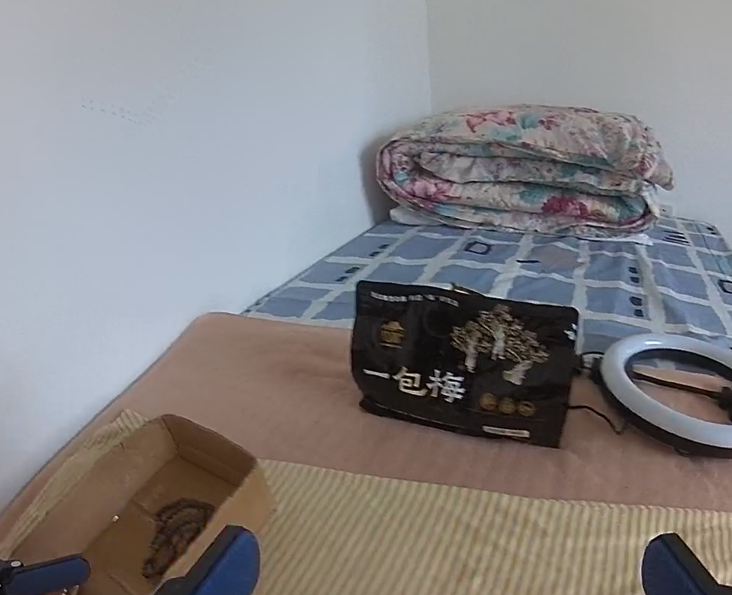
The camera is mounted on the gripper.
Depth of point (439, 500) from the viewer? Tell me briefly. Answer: Maybe 38.5 centimeters.
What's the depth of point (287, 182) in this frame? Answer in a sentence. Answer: Its depth is about 98.7 centimeters.
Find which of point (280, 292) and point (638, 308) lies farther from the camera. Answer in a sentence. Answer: Point (280, 292) sits farther back.
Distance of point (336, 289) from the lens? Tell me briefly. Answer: Maybe 92.0 centimeters.
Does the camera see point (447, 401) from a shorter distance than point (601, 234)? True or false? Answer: true
